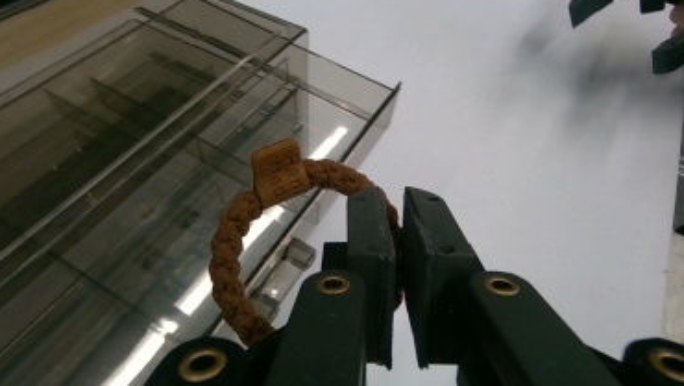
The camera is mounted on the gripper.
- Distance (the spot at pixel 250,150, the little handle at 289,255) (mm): 86
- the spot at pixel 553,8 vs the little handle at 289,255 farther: spot at pixel 553,8
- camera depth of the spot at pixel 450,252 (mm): 78
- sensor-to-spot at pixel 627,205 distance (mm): 295
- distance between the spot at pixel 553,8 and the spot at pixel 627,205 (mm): 271
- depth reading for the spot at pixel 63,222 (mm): 140
